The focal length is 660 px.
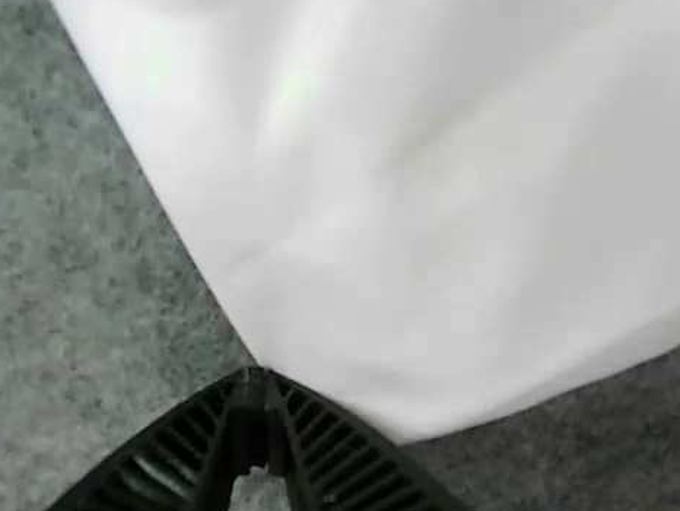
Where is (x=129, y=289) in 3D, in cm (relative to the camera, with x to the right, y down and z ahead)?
(-4.6, 0.7, 14.2)

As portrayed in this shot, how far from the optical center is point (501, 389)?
13.2cm

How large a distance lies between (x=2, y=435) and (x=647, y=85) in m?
0.154

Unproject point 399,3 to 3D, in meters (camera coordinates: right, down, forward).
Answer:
(0.011, -0.048, 0.129)

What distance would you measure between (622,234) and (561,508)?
6.1cm

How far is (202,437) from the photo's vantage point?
0.110 meters

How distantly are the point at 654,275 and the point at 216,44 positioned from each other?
0.096 meters

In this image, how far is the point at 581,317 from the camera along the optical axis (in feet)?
0.433

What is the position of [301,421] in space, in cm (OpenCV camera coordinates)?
(-0.7, 3.0, 11.7)

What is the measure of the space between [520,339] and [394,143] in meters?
0.046

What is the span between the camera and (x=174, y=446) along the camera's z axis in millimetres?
107

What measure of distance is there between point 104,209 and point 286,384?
0.056 m

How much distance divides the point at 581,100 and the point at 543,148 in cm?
1.1

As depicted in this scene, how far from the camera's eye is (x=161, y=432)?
0.353 ft

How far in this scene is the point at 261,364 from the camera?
136 mm

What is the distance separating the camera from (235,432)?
0.385 feet

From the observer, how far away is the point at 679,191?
0.430 feet

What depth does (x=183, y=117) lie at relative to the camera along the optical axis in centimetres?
13.3
